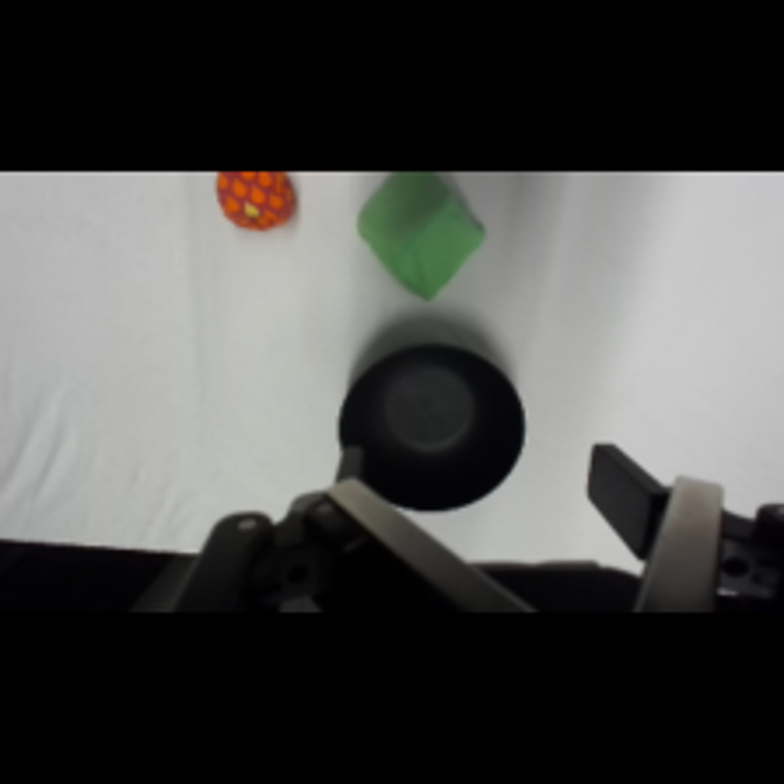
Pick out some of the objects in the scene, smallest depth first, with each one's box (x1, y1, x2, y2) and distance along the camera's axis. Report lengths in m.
orange patterned ball: [217, 172, 294, 231], 0.341 m
green cube: [357, 172, 486, 301], 0.356 m
black bowl: [340, 346, 525, 511], 0.463 m

